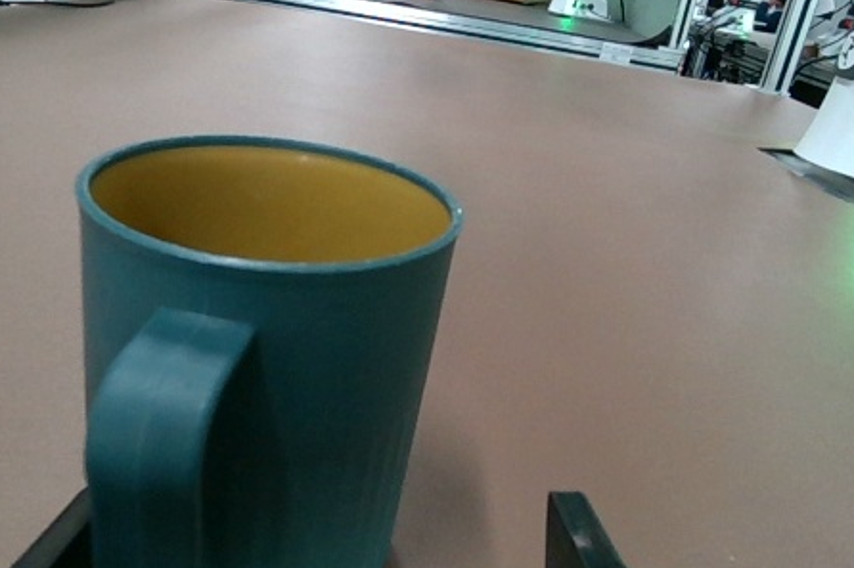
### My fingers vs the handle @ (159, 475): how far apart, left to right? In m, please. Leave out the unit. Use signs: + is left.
+0.022

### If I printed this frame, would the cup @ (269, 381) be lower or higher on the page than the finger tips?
higher

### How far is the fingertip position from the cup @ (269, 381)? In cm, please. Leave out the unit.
4.9

